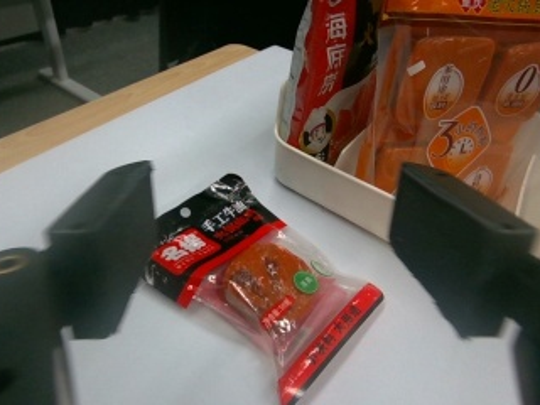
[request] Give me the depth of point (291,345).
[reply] 21.3 centimeters
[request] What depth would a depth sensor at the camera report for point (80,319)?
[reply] 7.0 centimeters
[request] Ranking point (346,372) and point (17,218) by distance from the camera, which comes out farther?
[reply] Point (17,218)
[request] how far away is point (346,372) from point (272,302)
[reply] 6.1 centimeters
